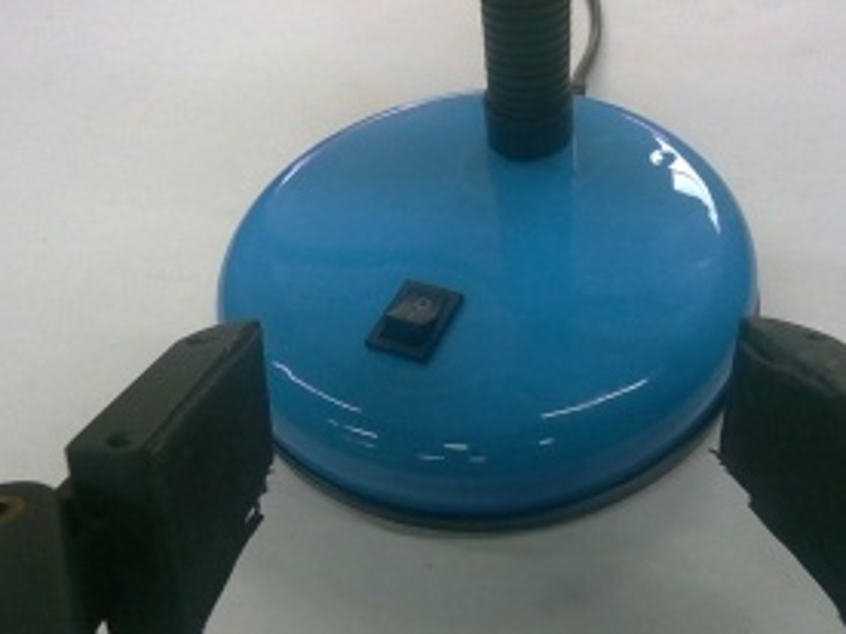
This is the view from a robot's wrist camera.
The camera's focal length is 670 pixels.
How wide do my fingers need to spread to hold the black rocker switch? In cm, please. Digits only.
=> 1.4
what is distance of the black rocker switch to the camera
In cm, please. Digits only.
=> 15.4
